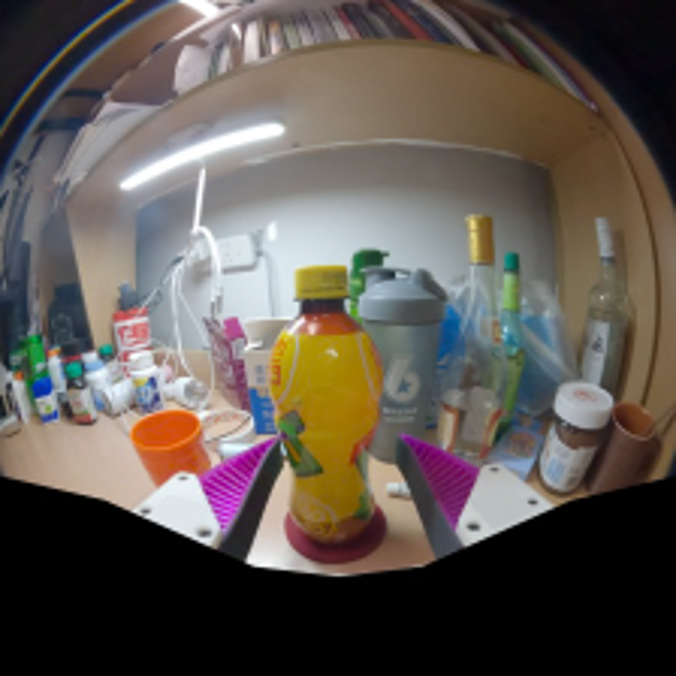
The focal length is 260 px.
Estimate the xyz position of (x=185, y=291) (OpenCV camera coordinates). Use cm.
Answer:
(-42.1, -12.4, 62.6)

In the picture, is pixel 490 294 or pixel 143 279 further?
pixel 143 279

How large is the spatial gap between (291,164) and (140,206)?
1.416 ft

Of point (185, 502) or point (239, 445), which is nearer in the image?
point (185, 502)

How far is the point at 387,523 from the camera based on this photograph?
0.636 feet

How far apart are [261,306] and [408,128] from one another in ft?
1.612

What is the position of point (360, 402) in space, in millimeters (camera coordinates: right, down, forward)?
(11, 34, 131)

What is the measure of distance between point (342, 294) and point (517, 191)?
0.612 metres

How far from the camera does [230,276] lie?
0.599 metres

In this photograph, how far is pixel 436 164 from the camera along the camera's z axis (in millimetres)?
471

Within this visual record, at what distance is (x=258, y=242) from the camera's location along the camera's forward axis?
571mm

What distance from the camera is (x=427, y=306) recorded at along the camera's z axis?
22.7 cm

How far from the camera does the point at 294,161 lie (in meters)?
0.520

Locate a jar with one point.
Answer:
(571, 442)

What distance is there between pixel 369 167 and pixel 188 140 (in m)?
0.398

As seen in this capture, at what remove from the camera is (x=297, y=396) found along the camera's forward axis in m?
0.128

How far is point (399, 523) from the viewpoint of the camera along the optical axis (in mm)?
193

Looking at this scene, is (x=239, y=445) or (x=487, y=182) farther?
(x=487, y=182)
